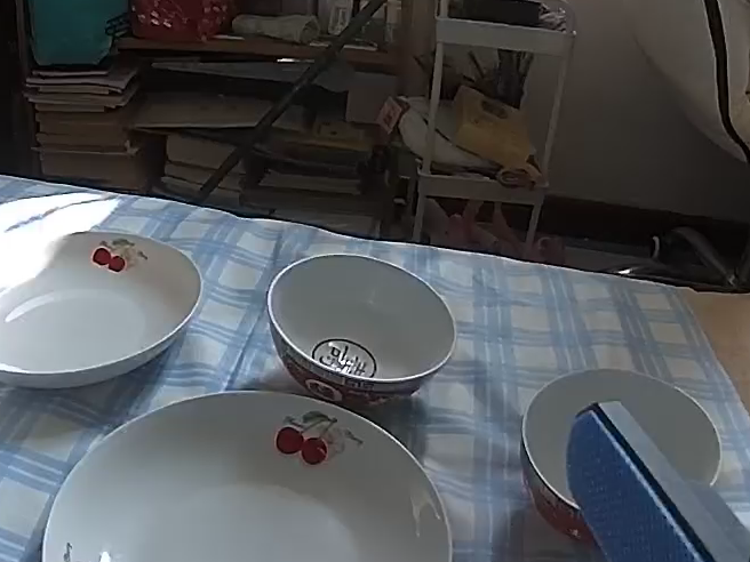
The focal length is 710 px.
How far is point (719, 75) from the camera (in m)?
0.70
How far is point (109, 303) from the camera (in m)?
0.49
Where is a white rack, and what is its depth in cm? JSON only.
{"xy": [549, 35], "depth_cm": 87.9}
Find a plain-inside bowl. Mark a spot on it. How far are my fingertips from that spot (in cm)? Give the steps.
Where the fingertips would meet: at (276, 398), depth: about 12.9 cm
Plain-inside bowl: at (359, 330), depth: about 45.1 cm
Ahead = object depth - fingertip depth = 45.1 - 12.9 = 32.2 cm
Right of the fingertips: about 5.7 cm
Down from the fingertips: about 4.6 cm
Total distance = sqrt(ahead^2 + right^2 + down^2) = sqrt(32.2^2 + 5.7^2 + 4.6^2) = 33.0 cm
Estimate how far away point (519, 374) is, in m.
0.43
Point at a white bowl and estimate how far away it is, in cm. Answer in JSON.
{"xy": [245, 552], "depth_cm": 31.6}
